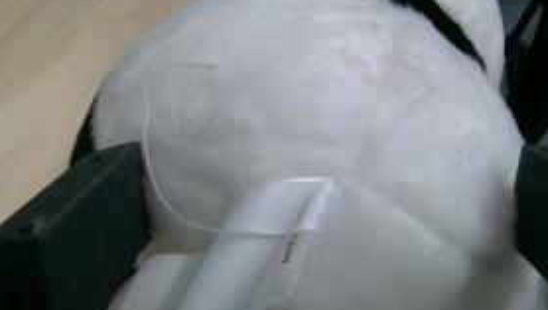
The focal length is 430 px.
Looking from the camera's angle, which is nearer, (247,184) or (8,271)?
(8,271)

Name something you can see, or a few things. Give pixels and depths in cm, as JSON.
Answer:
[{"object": "sewn label", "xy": [280, 226], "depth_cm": 8.4}, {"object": "plush", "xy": [316, 95], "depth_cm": 10.7}]

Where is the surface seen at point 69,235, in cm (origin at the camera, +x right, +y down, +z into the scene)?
(-3.2, 1.3, 6.9)

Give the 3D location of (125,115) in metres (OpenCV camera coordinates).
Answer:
(-0.035, -0.009, 0.102)

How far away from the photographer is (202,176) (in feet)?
0.302

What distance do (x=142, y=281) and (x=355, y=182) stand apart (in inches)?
1.88

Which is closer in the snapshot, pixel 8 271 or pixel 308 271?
pixel 8 271

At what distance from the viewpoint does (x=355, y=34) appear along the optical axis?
11.8cm

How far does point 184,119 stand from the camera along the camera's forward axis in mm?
96

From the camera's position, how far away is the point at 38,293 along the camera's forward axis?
63 millimetres

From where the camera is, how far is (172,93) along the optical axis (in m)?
0.099

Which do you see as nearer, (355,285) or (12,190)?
(355,285)

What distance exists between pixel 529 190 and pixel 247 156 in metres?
0.059

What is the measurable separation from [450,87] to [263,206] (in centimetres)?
5.4

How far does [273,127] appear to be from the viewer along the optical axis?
0.342 feet

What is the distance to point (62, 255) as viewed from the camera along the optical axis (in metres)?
0.067

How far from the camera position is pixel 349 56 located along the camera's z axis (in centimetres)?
11.4

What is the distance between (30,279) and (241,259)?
3.5cm
